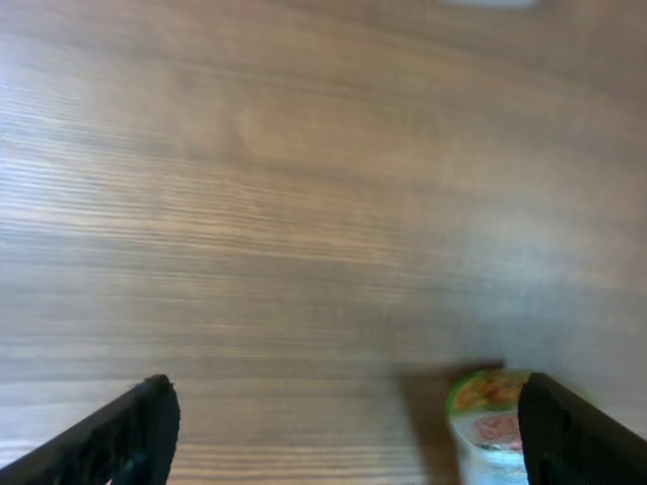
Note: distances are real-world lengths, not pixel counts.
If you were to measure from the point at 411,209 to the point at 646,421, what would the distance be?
0.280m

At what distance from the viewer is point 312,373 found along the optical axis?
0.282 metres

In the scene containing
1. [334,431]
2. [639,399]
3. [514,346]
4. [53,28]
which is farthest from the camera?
[639,399]

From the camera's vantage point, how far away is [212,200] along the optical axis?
263 millimetres

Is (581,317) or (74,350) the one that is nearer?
(74,350)

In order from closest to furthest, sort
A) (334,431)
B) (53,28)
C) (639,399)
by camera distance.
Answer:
(53,28)
(334,431)
(639,399)

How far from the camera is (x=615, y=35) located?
0.319 metres

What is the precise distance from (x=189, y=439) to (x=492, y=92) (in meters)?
0.302

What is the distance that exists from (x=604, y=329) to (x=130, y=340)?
0.343 meters

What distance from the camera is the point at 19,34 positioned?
238 mm

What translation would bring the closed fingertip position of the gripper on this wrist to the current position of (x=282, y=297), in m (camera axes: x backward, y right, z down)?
(-0.180, -0.031, 0.000)

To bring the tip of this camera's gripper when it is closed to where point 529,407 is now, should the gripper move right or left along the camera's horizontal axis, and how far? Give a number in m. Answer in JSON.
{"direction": "right", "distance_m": 0.037}

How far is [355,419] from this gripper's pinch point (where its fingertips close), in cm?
21.3

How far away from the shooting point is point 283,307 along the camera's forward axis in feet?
0.903

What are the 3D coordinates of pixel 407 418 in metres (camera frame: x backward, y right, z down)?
(-0.299, 0.059, 0.122)

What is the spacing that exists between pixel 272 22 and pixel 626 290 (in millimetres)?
330

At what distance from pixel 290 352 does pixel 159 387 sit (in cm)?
19.3

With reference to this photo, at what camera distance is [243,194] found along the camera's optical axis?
267 mm

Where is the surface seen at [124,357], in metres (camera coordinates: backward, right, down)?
(-0.258, -0.114, 0.066)

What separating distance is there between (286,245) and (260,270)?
0.022 m

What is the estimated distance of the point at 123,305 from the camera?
0.256 metres

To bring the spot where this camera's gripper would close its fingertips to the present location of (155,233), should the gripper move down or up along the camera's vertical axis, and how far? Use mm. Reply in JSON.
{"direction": "up", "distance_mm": 39}

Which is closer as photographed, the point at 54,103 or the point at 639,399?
the point at 54,103

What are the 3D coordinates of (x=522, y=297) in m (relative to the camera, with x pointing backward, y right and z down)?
(-0.313, 0.147, 0.040)

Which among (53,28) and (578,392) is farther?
(578,392)

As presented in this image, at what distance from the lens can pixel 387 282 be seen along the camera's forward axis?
0.290m

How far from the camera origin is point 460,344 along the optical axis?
0.304 meters
